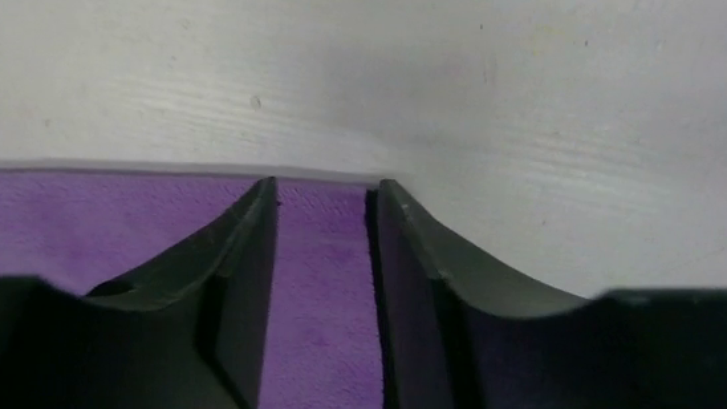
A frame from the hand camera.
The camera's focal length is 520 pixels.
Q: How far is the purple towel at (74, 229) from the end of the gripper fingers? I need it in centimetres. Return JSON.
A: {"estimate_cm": 16.3}
